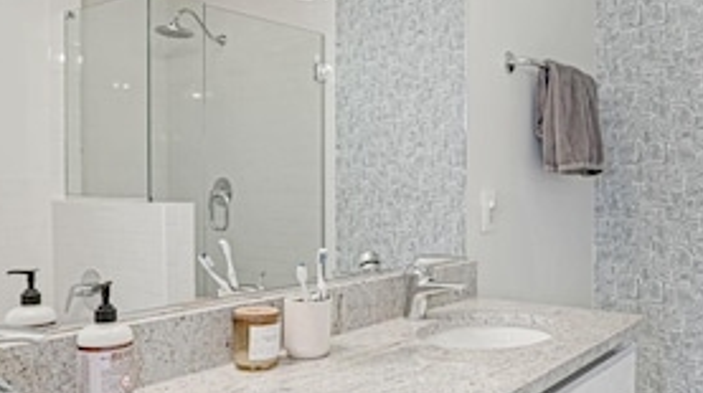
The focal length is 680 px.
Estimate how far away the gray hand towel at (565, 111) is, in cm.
224.2
